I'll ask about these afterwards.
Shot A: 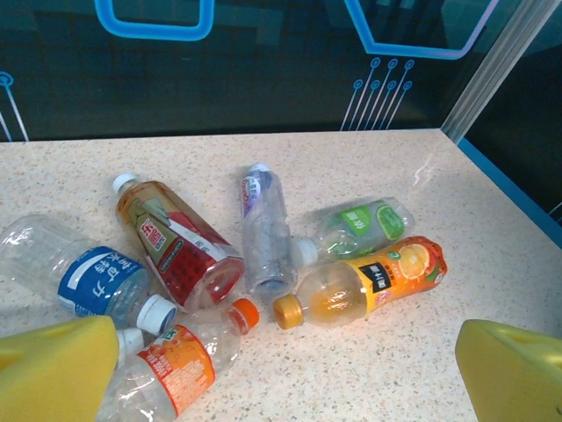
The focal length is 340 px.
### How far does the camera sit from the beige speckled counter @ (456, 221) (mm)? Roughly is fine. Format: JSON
{"estimate_mm": 527}

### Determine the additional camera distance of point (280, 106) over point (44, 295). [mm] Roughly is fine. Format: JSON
{"estimate_mm": 269}

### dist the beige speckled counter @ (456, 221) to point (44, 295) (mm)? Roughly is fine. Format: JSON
{"estimate_mm": 535}

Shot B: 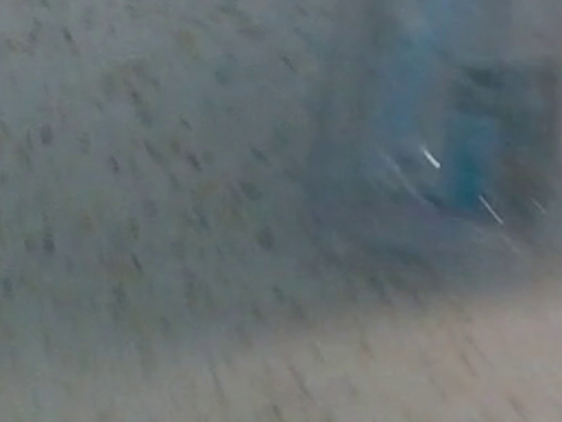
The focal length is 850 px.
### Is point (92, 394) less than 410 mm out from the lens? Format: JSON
{"estimate": true}

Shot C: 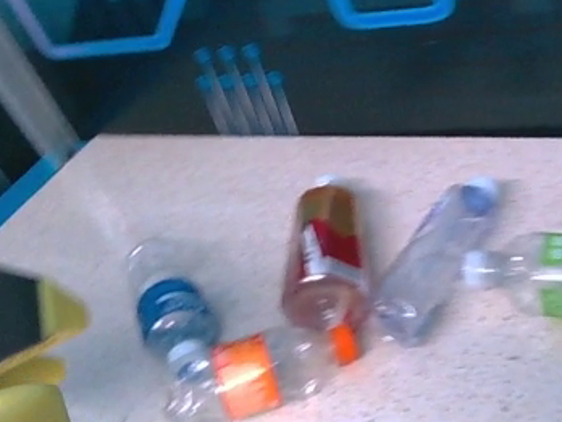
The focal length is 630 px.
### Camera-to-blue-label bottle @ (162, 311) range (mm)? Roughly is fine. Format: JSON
{"estimate_mm": 568}

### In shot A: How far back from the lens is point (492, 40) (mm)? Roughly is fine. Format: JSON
{"estimate_mm": 618}

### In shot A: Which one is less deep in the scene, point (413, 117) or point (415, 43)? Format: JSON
{"estimate": "point (415, 43)"}

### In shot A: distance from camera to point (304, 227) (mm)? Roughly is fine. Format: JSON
{"estimate_mm": 451}

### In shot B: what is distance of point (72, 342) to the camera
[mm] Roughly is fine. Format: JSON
{"estimate_mm": 191}

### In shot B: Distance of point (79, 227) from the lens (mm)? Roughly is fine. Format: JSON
{"estimate_mm": 197}

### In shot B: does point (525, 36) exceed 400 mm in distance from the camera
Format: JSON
{"estimate": false}

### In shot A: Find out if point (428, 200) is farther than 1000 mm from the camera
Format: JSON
{"estimate": false}

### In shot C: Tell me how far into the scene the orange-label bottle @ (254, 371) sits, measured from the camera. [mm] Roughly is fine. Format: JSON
{"estimate_mm": 498}

